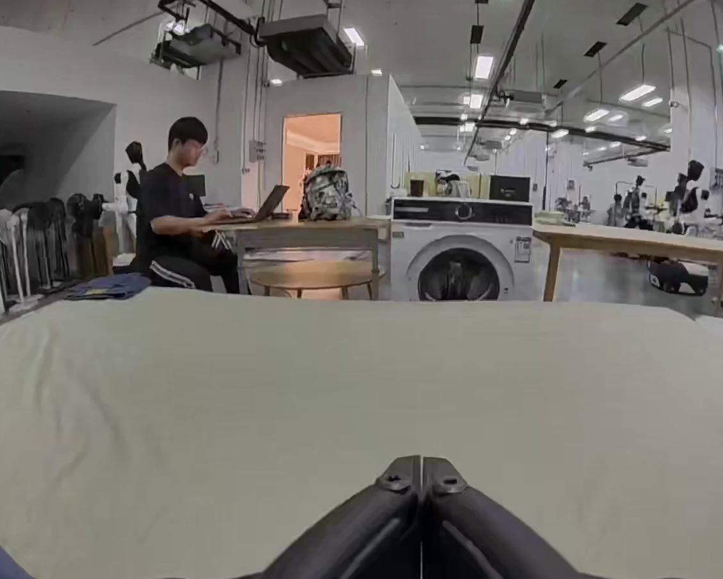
<question>What depth would a depth sensor at the camera report for the surface at (246, 187)? Give it in meters. Answer in JSON.</question>
<answer>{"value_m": 6.17}</answer>
<question>Find the distance between the surface at (329, 476) and the camera. Give it in meters. Answer in JSON.</question>
<answer>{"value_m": 0.37}</answer>
<question>Is the surface at (340, 432) further back in the scene than the surface at (151, 203)? Answer in JSON.</question>
<answer>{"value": false}</answer>
<question>depth from camera for the surface at (427, 414)
Give it in meters. Answer in JSON.</question>
<answer>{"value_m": 0.48}</answer>
<question>Quick one: the surface at (280, 17) nearer the lens than the surface at (611, 169)? Answer in JSON.</question>
<answer>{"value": true}</answer>
<question>Between the surface at (280, 17) and the surface at (340, 432), what's the distance? Give it in meters. Answer in JSON.</question>
<answer>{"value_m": 7.31}</answer>
